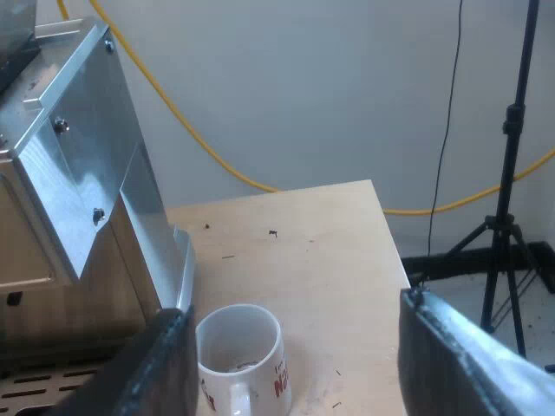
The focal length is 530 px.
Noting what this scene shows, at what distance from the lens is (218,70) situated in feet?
3.917

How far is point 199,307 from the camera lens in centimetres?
63.6

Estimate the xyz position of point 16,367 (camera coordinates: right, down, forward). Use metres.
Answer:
(-0.263, 0.146, 0.521)

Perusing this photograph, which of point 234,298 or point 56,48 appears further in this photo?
point 234,298

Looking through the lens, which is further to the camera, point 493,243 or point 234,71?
point 493,243

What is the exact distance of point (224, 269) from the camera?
68.6 cm

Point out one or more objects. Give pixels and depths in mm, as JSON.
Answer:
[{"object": "black tripod stand", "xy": [510, 172], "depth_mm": 1135}, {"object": "white mug", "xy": [239, 354], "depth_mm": 521}]

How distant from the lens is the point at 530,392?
0.078 m

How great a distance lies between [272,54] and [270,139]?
21.1 cm

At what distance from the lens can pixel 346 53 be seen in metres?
1.192

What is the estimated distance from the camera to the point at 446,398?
0.097 meters

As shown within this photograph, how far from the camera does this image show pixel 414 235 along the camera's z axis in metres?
1.511

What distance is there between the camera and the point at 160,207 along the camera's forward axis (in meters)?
0.575

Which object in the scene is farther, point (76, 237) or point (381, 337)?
point (381, 337)

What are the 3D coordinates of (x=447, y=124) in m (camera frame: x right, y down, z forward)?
(0.400, -0.230, 1.311)

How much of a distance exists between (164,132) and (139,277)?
0.833 metres

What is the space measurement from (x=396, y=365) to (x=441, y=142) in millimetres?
915

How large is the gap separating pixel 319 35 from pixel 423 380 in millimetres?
1142
